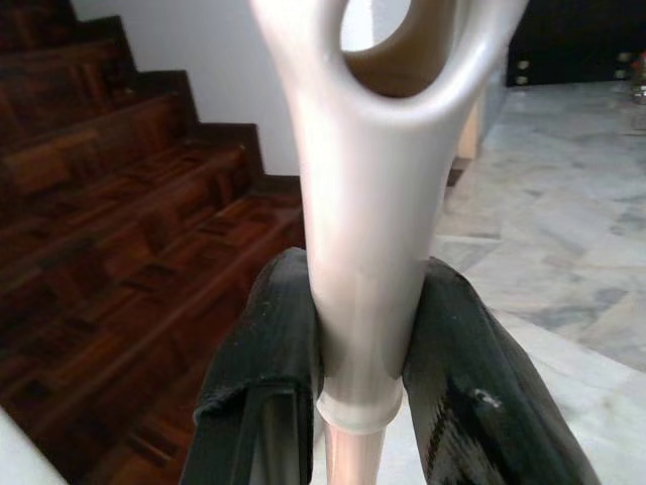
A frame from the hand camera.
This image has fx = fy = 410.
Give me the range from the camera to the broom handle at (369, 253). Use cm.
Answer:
6.4 cm
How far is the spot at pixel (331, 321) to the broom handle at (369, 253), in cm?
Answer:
1.8 cm
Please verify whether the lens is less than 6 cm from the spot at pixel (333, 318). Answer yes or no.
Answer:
no
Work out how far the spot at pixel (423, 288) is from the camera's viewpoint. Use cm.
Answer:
8.5 cm
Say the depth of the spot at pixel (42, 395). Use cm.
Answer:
76.1 cm
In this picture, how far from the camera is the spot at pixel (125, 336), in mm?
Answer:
808 mm
